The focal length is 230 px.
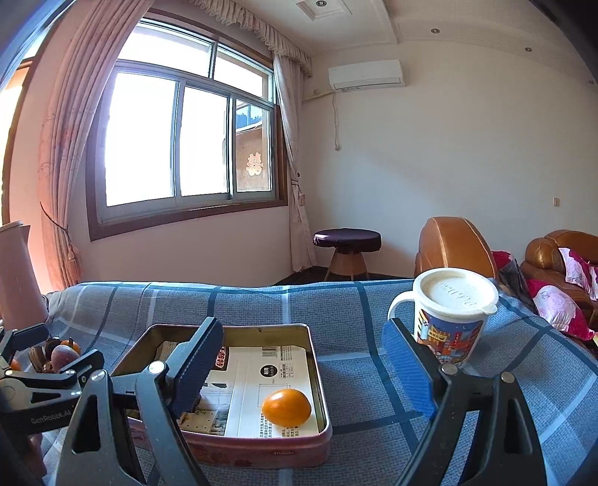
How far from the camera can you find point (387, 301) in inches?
11.51

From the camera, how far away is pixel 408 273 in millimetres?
2234

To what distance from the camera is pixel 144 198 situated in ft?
3.674

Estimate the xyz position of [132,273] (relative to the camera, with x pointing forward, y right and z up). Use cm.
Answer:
(102.4, -93.6, -8.6)

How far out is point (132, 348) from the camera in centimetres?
18.6

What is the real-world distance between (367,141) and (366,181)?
42.6cm

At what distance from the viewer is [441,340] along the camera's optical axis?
7.21 inches

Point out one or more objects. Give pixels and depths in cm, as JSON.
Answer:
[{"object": "tin", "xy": [232, 329], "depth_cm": 24.7}, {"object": "lidded white cartoon mug", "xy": [449, 325], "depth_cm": 17.3}, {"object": "orange fruit", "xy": [286, 406], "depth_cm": 15.5}]

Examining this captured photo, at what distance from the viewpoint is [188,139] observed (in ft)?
4.357

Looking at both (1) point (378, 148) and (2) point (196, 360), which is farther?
(1) point (378, 148)

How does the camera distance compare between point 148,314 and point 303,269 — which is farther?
point 303,269

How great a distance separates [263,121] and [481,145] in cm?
219.4

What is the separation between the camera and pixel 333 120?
7.104 feet

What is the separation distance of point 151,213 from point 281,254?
1394 mm

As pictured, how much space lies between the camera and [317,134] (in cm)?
228.5

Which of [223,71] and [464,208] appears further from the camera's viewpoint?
[464,208]

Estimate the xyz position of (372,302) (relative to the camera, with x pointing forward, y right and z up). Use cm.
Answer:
(29.2, 9.4, -6.0)

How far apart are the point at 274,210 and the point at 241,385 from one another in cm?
204.0
